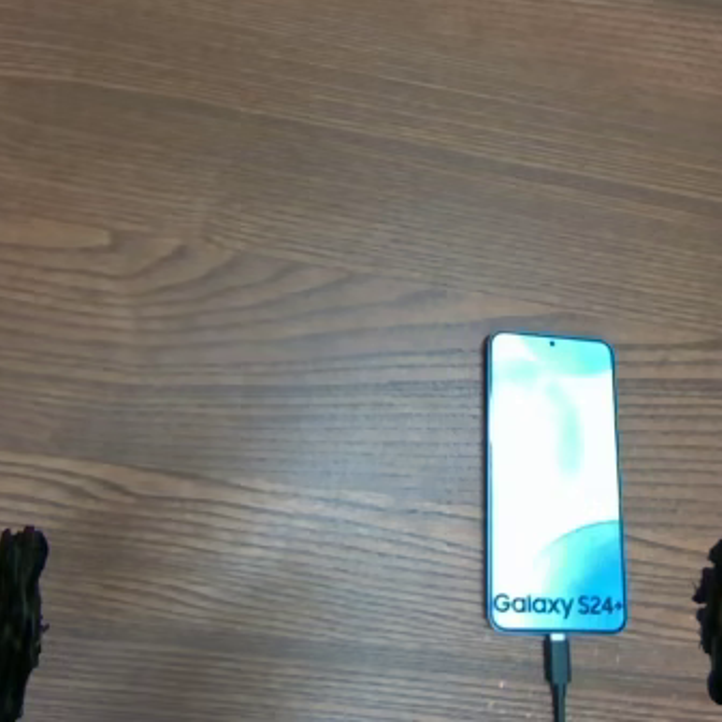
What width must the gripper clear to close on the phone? Somewhere near 7.3 centimeters.
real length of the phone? 15.5 centimeters or so.
